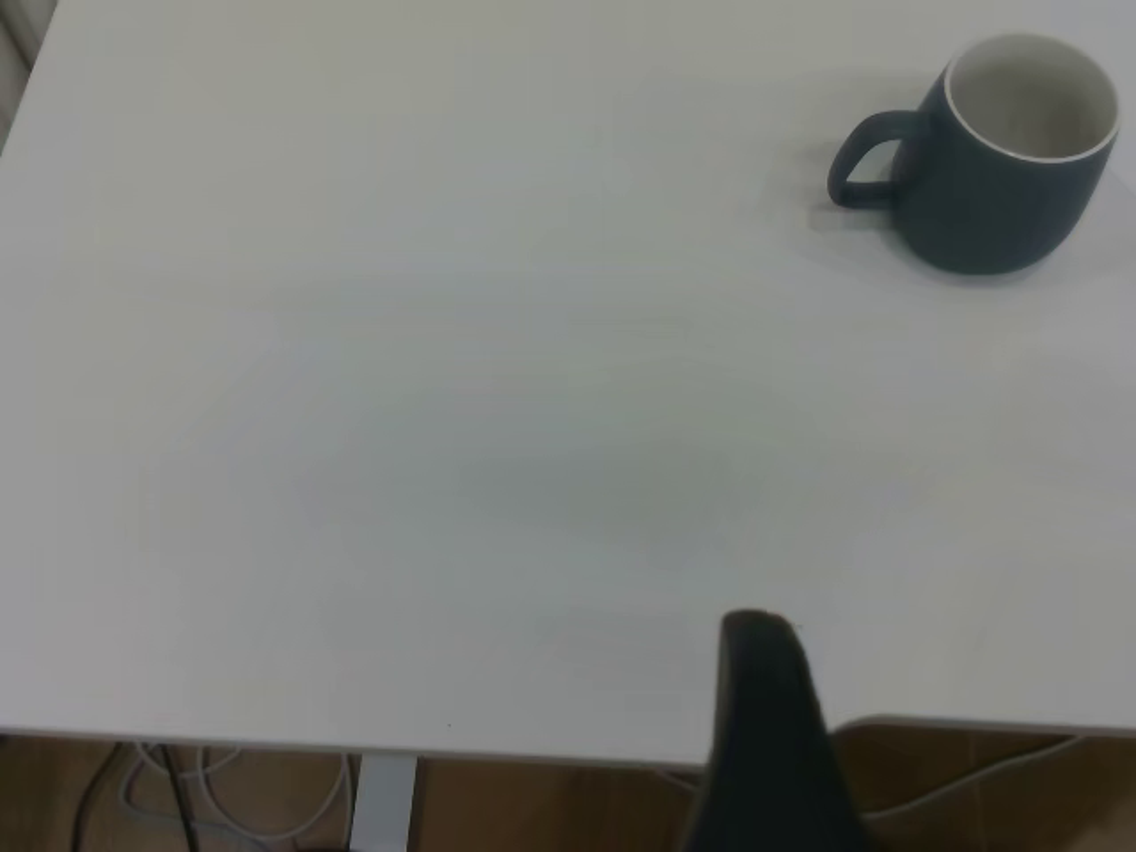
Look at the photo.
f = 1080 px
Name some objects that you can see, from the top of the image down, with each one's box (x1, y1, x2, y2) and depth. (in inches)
dark green mug: [827, 34, 1118, 273]; 20.7 in
black cable: [69, 742, 122, 852]; 47.7 in

